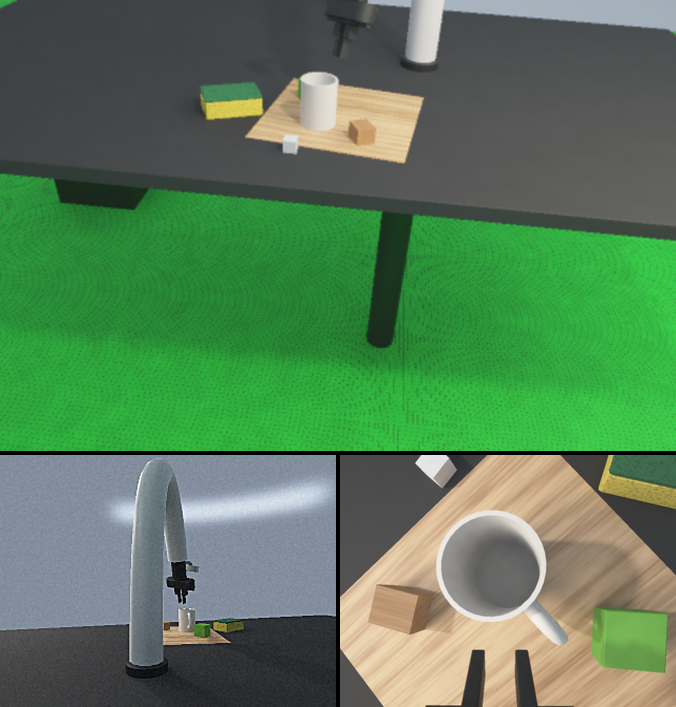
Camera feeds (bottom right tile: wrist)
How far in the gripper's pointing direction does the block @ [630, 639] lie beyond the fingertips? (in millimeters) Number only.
58
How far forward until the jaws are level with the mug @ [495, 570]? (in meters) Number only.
0.124
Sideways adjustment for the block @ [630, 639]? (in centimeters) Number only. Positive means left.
-9.1
